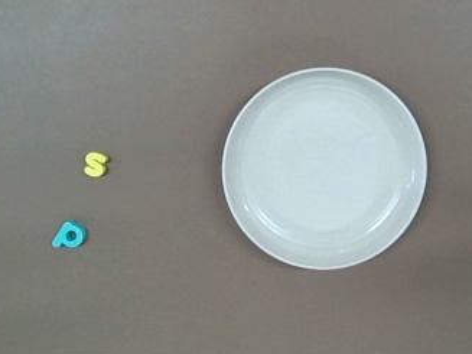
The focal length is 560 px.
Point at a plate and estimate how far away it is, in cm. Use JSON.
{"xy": [324, 155], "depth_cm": 55.8}
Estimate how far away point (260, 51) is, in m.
0.544
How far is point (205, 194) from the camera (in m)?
0.567
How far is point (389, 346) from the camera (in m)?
0.598
